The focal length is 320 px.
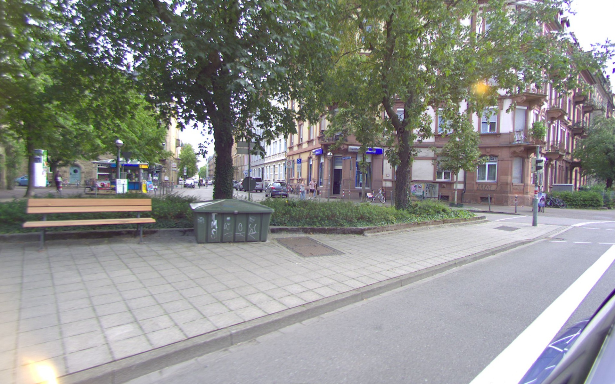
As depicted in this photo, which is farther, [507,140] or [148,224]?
[507,140]

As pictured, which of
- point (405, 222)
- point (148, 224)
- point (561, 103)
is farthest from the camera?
point (561, 103)

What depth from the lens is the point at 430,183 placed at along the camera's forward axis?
25730mm

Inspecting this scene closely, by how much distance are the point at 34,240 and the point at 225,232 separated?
3466 millimetres

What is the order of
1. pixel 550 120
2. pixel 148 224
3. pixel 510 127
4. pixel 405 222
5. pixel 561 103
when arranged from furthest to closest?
pixel 561 103 > pixel 550 120 > pixel 510 127 > pixel 405 222 > pixel 148 224

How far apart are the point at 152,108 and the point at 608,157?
40.4m

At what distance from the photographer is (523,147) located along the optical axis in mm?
23447

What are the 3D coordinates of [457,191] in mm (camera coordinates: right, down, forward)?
(12516, 231, 25836)

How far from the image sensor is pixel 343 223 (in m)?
8.61

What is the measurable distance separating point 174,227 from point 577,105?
46.8 m

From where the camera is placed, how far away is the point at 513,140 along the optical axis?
24.2m

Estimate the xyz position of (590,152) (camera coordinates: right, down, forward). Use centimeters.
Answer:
(2969, -360, 3294)

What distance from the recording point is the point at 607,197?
83.5 ft

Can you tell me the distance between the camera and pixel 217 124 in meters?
10.3

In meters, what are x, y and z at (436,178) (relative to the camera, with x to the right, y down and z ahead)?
(11.17, -0.82, 26.68)

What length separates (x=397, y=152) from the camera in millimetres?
12416

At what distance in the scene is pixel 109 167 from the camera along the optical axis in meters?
32.0

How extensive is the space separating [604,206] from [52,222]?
34.6 metres

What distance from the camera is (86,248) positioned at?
5.67 metres

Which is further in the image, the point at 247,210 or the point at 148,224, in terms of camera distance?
the point at 148,224

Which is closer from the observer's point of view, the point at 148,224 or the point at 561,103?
the point at 148,224

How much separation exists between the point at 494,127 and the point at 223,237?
25.4m

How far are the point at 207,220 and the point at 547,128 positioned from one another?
107 feet
